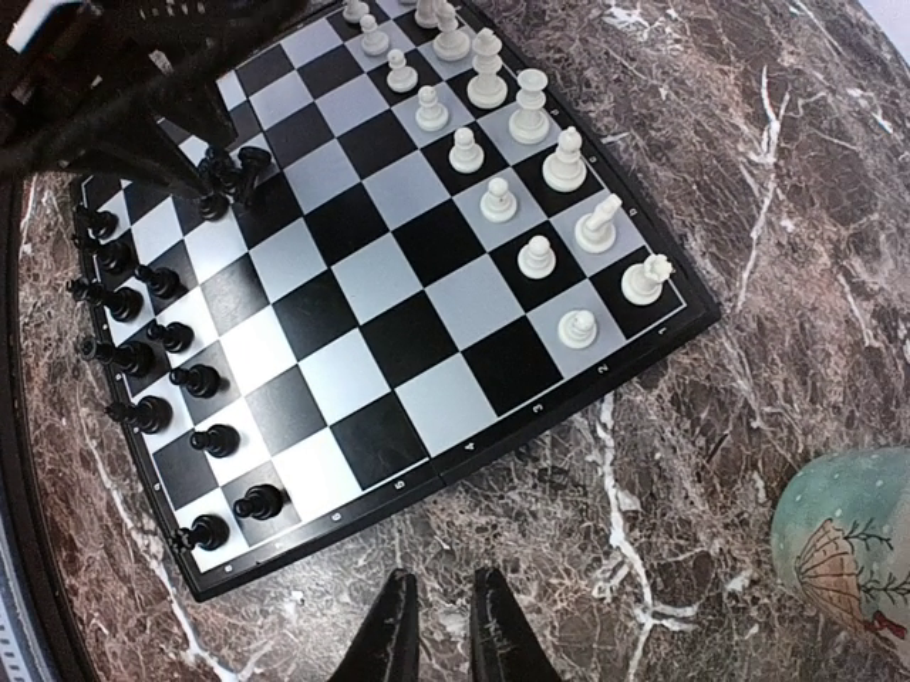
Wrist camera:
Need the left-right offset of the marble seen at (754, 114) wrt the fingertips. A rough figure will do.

18 cm to the right

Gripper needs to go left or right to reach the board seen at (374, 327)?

Left

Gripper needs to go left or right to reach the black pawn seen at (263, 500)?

Left

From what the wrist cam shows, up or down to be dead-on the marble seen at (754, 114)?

Up

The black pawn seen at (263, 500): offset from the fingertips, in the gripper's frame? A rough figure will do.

8 cm to the left, then 6 cm down, then 8 cm forward

